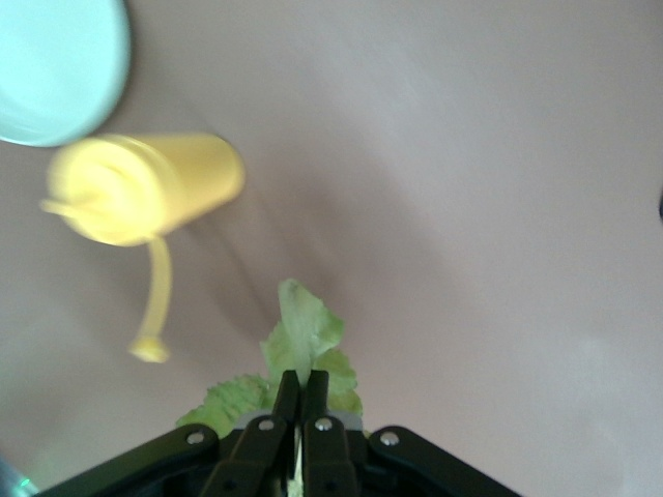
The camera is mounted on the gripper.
Length of the straight line joining point (516, 211) and the mint green plate located at (58, 61) in centimetres? Write "None" for anything that's not in the picture.
=> 45cm
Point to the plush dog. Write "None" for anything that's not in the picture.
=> None
What's the straight distance from point (364, 221) over to the crinkly green lettuce leaf located at (300, 326) in centimetres? Write "None" for anything that's not in the picture.
=> 24cm
Give a pixel on the yellow squeeze bottle, and its distance along the optical axis in centimetres. Write "None" for anything that's not in the picture.
=> (145, 185), 23cm
